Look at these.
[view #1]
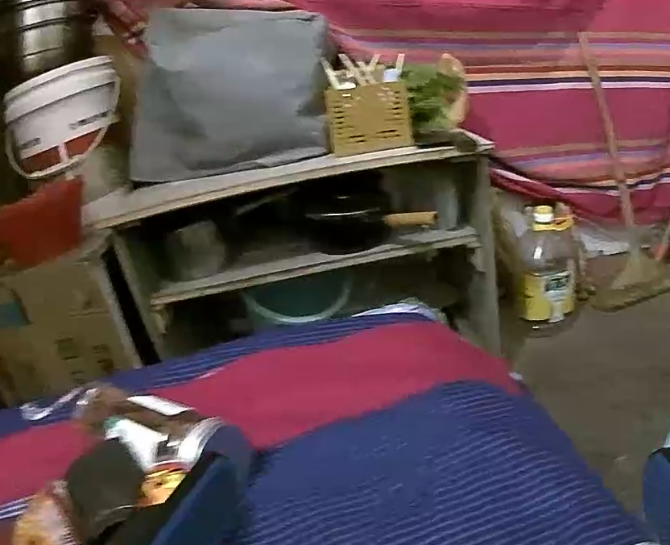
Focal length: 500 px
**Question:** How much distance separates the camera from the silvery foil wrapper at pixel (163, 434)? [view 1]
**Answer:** Maybe 28.7 centimeters.

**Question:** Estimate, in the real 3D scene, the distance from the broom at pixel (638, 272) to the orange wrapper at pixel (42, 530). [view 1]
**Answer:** roughly 152.8 centimeters

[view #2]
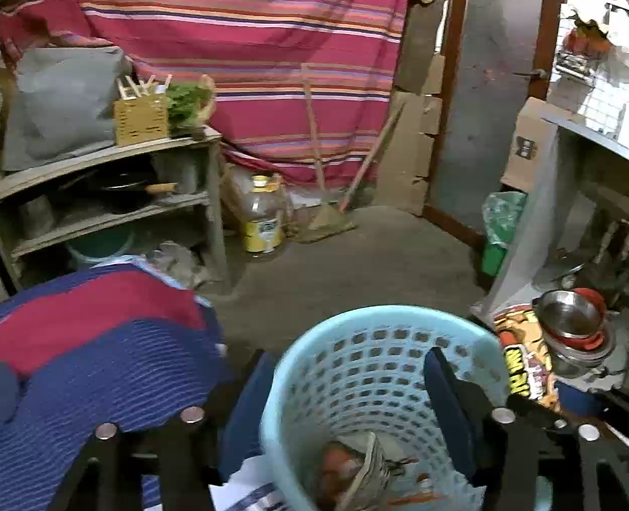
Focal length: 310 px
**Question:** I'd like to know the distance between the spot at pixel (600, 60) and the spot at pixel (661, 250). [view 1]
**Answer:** Approximately 64.8 centimeters.

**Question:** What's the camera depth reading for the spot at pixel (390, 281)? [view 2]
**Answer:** I'd say 120.7 centimeters.

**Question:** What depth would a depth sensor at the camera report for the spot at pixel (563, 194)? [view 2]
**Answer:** Approximately 76.7 centimeters.

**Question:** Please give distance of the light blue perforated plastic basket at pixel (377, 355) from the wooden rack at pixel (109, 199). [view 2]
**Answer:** Approximately 87.1 centimeters.

